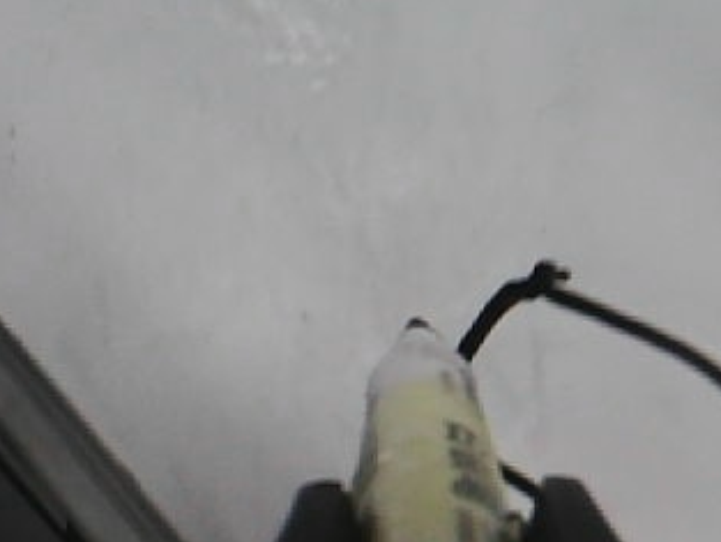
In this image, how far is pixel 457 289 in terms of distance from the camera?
0.264 metres

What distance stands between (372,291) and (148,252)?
6.5 centimetres

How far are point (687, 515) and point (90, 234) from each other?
170mm

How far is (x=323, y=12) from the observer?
0.927ft

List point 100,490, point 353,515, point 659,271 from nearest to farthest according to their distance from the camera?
point 353,515, point 659,271, point 100,490

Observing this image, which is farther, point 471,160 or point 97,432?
point 97,432

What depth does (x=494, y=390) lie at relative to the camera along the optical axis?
260mm

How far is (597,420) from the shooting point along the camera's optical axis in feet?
0.815

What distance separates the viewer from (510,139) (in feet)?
0.854

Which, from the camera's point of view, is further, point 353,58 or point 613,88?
point 353,58

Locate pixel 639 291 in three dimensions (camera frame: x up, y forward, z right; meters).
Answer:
(-0.005, 0.246, 0.062)

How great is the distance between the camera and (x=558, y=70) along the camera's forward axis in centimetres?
25.6

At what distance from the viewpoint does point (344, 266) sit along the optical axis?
10.90 inches

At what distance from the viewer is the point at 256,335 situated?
28.6 centimetres

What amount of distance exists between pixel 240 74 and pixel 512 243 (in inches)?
3.38

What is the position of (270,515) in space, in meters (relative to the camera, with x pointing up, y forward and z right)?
(-0.060, 0.281, -0.022)

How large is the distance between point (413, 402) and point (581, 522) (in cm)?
3.1

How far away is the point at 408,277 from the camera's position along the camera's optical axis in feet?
0.883

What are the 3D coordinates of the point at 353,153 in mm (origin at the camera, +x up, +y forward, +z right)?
(29, 277, -2)

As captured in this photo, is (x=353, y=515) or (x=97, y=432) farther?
(x=97, y=432)

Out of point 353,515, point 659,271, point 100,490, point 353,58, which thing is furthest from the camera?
point 100,490

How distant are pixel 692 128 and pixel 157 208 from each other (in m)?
0.139

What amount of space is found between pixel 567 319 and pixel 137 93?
13.2 centimetres
